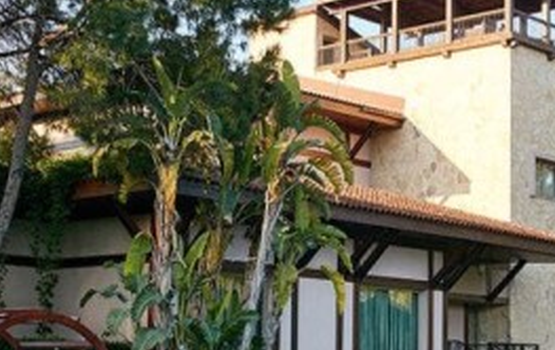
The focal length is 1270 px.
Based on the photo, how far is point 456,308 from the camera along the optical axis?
25.3 m

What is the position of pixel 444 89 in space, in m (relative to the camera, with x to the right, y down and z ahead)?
(3.66, -1.87, 27.91)

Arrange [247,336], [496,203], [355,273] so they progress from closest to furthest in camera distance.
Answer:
1. [247,336]
2. [355,273]
3. [496,203]

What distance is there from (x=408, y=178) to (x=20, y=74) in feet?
39.9

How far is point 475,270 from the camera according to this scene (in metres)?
25.0

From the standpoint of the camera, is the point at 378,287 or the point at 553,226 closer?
the point at 378,287

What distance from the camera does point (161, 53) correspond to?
17.1 meters

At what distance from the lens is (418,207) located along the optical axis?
72.7 ft

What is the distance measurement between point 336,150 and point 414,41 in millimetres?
14028

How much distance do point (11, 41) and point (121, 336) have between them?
15.1ft

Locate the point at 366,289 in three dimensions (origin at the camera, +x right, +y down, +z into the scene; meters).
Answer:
(1.52, 1.97, 21.68)

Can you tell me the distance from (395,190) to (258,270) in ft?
42.3

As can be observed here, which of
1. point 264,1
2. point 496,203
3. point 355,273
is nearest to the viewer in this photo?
point 264,1

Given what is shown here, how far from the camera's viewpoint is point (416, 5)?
30.1m

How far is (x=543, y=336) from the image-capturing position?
26.8 metres

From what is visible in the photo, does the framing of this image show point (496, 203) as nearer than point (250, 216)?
No

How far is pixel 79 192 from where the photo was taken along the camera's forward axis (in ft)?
60.9

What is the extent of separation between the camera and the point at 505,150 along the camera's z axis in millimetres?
26700

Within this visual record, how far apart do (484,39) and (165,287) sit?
1427 centimetres

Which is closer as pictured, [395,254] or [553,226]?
[395,254]

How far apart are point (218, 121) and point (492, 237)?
8.35m

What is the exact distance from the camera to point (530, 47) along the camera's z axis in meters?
27.5

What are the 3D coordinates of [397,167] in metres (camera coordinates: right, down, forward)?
(2.68, -0.16, 28.28)
